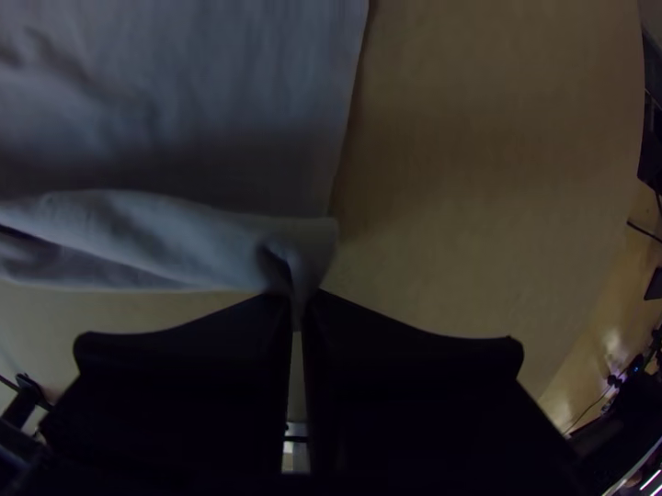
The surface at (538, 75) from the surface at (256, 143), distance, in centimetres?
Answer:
19.3 cm
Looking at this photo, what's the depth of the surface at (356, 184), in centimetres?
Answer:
17.1 cm
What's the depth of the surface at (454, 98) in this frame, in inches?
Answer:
6.2 in
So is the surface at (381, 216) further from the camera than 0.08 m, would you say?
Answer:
Yes
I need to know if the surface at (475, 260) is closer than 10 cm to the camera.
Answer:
No
